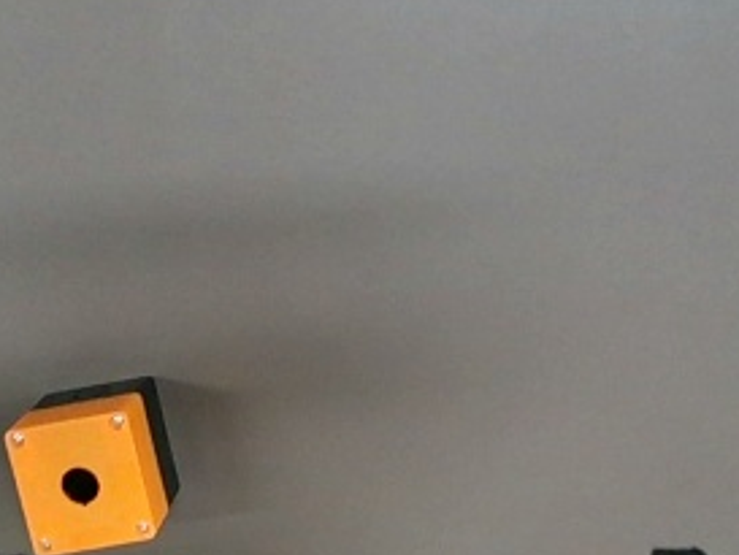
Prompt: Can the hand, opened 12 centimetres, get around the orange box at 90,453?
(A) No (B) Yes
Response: B

